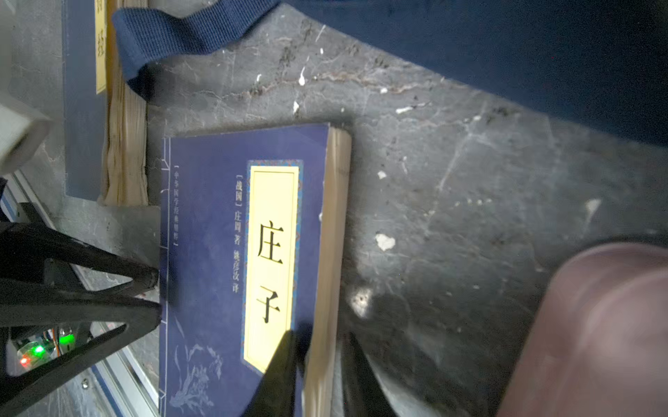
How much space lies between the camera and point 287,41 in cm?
11.9

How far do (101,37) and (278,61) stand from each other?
15.4 centimetres

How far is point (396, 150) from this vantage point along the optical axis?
0.321 ft

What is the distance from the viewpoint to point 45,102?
0.270 meters

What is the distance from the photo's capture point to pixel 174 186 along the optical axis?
14.7cm

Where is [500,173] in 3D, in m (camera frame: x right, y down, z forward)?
(0.064, -0.012, 0.083)

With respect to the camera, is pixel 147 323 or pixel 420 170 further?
pixel 147 323

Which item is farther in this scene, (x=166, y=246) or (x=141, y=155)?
(x=141, y=155)

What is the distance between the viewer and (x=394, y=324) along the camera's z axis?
0.332ft

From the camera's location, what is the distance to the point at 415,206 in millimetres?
96

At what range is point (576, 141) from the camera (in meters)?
0.074

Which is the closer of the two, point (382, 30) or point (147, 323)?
point (382, 30)

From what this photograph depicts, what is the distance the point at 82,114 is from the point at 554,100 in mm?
311

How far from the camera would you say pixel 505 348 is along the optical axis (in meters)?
0.084

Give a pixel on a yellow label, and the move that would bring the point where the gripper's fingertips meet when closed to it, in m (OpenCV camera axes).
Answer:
[272,271], offset (-0.020, -0.024, 0.011)

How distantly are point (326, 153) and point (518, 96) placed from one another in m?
0.067

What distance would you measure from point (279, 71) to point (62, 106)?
0.285 m

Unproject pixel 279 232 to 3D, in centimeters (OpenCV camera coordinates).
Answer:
(-1.8, 1.0, 10.3)
